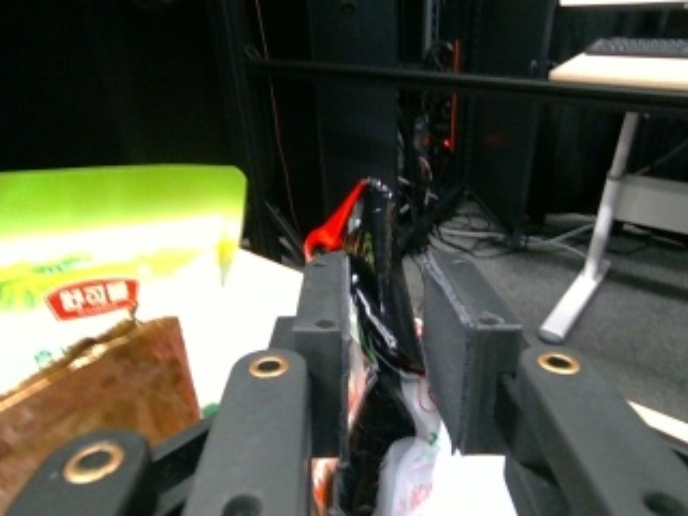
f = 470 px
Q1. What's the camera's distance to the spot at pixel (149, 29)?
A1. 121 cm.

Q2. Please tell me the depth of the spot at pixel (181, 72) as seen from the camera.
A2. 131 cm.

Q3. Please report the distance between the lens and the spot at pixel (16, 228).
A3. 21 cm.

